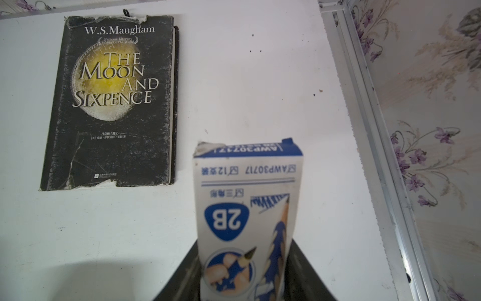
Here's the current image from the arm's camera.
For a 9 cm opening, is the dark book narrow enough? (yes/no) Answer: No.
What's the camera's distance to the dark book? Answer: I'd estimate 20.6 cm.
